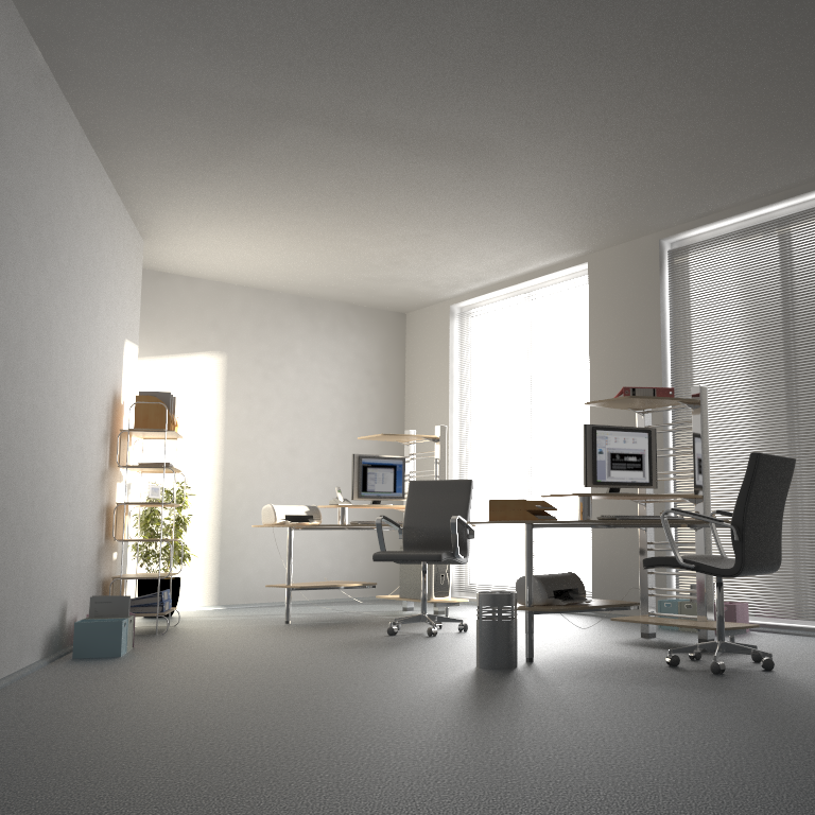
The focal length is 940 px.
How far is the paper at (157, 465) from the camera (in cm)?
679.4
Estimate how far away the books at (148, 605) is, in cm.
656.1
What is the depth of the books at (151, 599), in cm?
656.7
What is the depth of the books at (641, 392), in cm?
587.4
